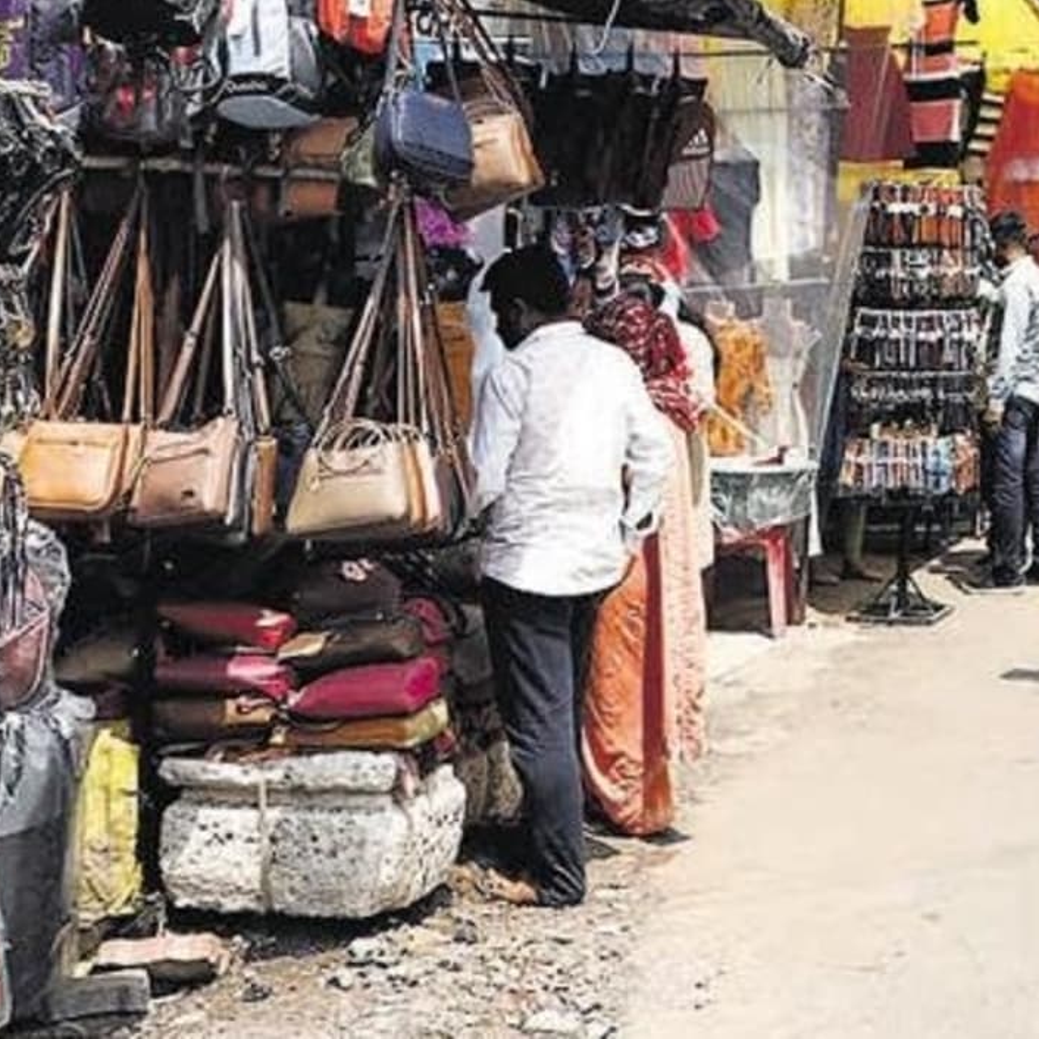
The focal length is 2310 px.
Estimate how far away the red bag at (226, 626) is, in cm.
579.3
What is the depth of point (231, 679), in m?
5.754
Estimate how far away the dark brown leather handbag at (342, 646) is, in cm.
584.4
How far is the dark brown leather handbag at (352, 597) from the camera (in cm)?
600.4
